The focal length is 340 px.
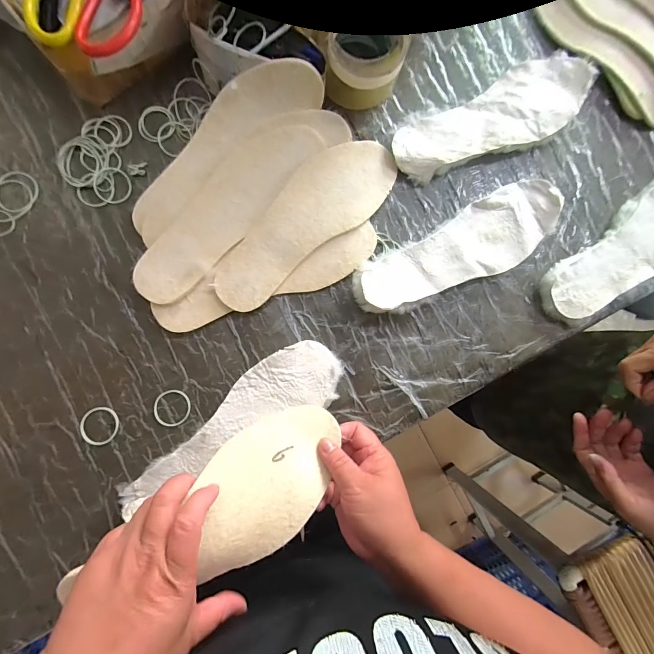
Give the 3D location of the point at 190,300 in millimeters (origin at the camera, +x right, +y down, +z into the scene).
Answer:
(-160, -31, 397)

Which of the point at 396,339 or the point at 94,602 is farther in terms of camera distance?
the point at 396,339

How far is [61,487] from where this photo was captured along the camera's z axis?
1.257ft

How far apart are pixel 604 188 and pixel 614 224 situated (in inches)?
2.19

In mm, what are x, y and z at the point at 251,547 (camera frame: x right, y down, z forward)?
(-63, 186, 287)

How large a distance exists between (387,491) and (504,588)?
12.7 cm

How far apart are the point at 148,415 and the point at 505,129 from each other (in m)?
0.56

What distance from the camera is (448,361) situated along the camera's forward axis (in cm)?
42.6

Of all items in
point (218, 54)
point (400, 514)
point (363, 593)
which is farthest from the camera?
point (218, 54)

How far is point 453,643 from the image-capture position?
0.21m

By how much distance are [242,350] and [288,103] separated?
291 millimetres

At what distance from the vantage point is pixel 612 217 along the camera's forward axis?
1.450ft

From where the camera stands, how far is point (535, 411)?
2.020 feet

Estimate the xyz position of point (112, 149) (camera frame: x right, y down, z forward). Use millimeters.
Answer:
(-258, -213, 408)

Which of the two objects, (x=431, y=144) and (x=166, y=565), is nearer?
(x=166, y=565)

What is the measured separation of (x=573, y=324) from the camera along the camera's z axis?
1.413 feet

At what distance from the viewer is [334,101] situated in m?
0.43

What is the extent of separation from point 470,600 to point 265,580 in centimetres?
22.5

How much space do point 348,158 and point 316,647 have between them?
453 mm

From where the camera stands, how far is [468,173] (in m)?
0.44

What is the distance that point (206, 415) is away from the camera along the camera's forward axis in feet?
1.32

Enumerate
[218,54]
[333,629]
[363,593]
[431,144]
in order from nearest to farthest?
[333,629], [363,593], [218,54], [431,144]

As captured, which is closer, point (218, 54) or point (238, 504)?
point (238, 504)
